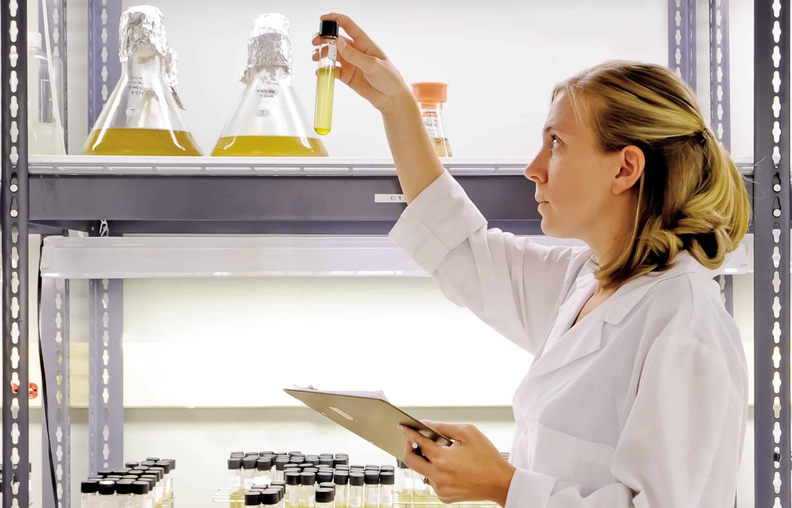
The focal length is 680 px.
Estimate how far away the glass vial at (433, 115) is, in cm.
132.7
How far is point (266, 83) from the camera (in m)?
1.287
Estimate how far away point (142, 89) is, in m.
1.278
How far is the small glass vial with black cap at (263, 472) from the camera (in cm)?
129.6
